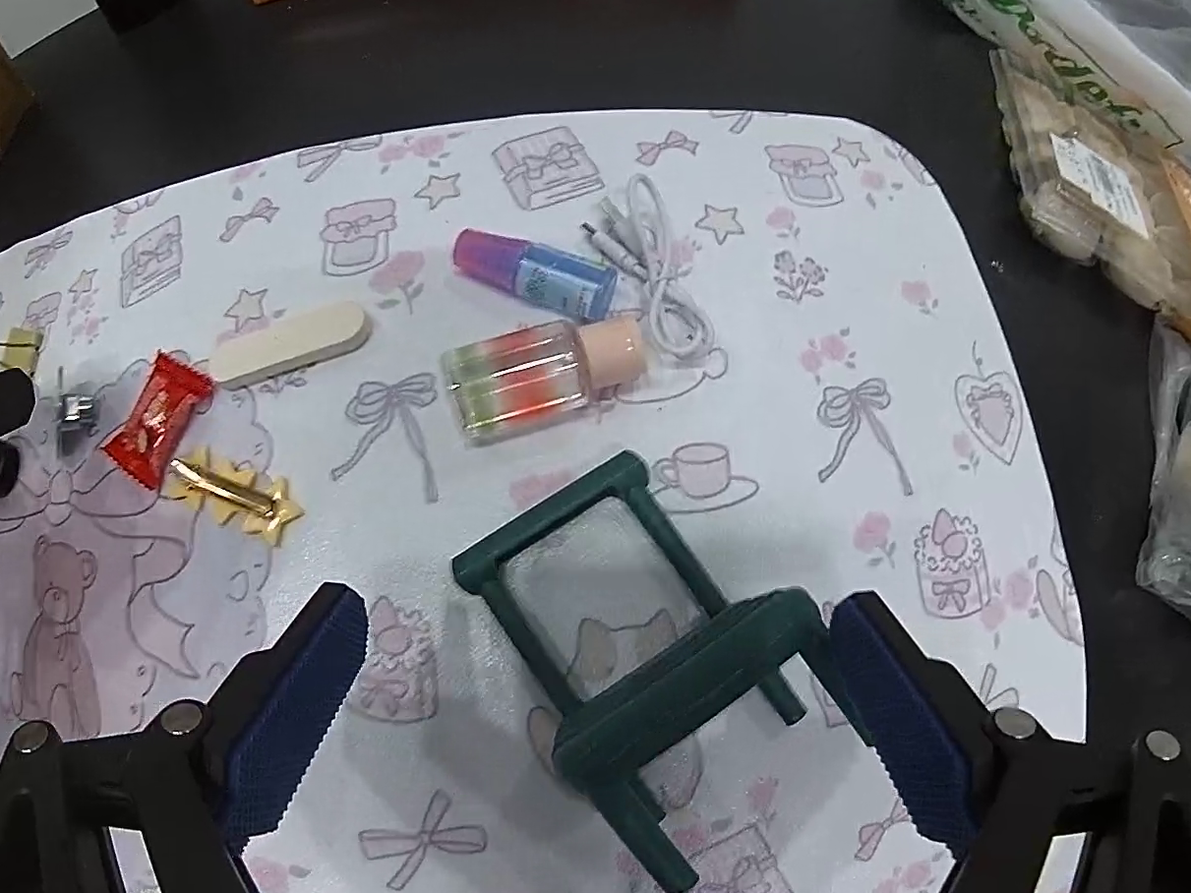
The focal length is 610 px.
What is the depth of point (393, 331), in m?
0.203
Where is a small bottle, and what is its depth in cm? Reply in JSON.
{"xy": [514, 383], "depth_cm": 18.3}
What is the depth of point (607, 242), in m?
0.211
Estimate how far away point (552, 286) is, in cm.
19.5
